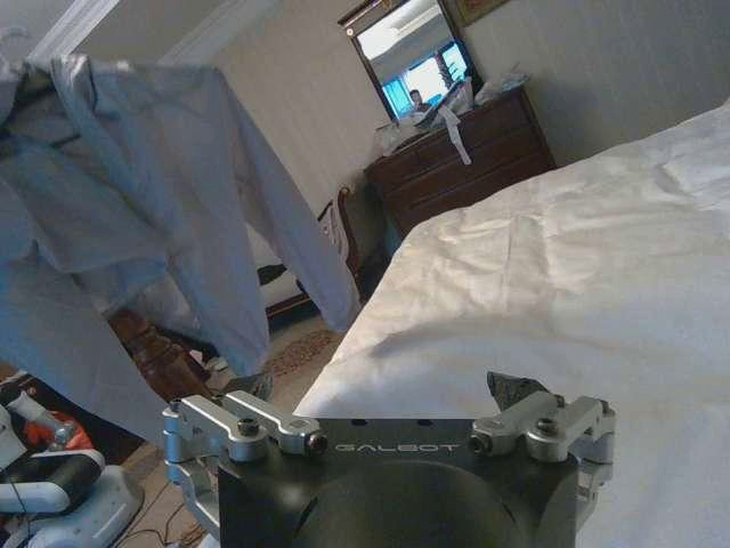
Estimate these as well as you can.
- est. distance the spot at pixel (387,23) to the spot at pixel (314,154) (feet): 3.8
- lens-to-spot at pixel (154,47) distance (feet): 11.6
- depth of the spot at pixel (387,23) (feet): 10.5
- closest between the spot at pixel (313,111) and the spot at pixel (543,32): spot at pixel (543,32)
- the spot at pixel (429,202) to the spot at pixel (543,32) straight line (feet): 4.4
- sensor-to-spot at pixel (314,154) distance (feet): 12.5
